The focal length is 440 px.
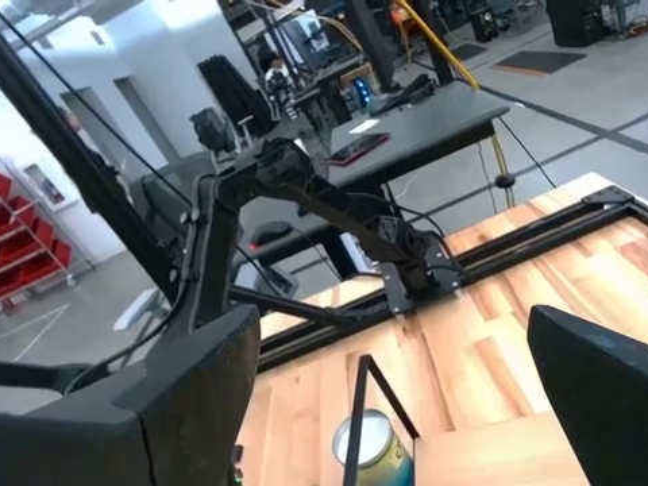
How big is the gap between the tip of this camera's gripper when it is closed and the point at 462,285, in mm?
673

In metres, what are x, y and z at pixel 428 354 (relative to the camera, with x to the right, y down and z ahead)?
(0.160, 0.169, 0.649)

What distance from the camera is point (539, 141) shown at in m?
3.12

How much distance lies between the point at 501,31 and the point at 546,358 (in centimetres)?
668.5

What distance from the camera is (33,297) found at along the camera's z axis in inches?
212.86

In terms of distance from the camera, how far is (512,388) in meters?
0.53

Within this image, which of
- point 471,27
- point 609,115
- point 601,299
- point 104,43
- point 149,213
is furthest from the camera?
point 471,27

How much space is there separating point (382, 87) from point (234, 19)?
13.588 ft

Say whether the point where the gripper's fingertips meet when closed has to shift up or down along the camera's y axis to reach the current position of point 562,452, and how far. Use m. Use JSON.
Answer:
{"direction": "down", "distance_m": 0.182}

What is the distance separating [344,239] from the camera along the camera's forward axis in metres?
1.16

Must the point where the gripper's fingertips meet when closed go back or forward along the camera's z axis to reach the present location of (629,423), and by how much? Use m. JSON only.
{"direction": "back", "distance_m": 0.039}

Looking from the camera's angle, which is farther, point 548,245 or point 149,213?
point 149,213

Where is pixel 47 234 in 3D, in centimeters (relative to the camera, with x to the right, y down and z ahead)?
(-305.4, -9.7, 508.9)

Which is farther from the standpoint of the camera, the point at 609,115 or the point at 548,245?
the point at 609,115

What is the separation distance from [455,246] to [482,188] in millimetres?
2175

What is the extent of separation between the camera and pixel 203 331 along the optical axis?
0.09 m

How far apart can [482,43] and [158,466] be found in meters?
6.55

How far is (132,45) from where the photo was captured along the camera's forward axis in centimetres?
507.6

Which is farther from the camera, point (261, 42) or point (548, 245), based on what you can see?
point (261, 42)

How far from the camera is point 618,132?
2.66 metres

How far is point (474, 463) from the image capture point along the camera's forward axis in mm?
429

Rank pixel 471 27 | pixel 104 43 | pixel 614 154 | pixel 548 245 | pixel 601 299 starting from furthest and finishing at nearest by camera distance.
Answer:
pixel 471 27, pixel 104 43, pixel 614 154, pixel 548 245, pixel 601 299

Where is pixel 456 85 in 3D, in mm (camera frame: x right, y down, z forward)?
(422, -497, 1343)

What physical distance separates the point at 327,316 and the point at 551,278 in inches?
14.76

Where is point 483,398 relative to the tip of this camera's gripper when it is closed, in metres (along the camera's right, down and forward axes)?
(0.184, 0.179, 0.428)

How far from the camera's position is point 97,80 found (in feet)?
16.65

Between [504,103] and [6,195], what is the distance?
5.46 m
